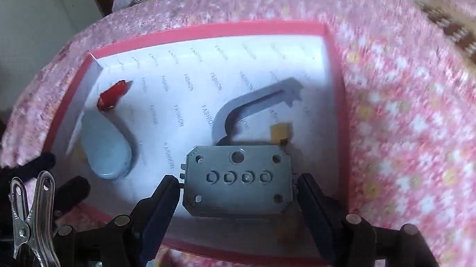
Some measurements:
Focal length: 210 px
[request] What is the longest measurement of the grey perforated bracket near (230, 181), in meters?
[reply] My estimate is 0.060 meters.
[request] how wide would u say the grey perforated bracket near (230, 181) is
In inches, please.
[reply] It measures about 1.6 inches.
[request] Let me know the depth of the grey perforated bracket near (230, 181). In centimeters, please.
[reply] I'd estimate 11.3 centimeters.
